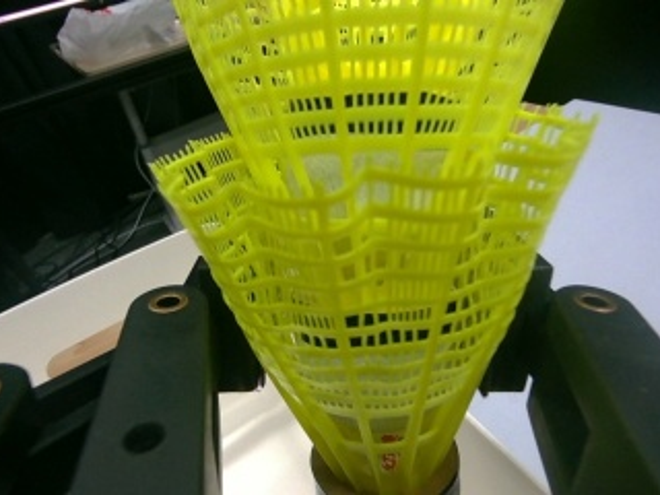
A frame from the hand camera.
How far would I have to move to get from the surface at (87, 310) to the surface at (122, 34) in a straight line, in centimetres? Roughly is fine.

~103cm

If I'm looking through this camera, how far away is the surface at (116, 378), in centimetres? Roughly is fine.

Its depth is about 6cm.

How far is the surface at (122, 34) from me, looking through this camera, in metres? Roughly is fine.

Depth: 1.05m.

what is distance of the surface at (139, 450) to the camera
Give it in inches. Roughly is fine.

It's roughly 2in from the lens.

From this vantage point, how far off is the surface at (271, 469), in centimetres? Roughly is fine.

Somewhere near 28cm.

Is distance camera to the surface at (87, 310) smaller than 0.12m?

No.

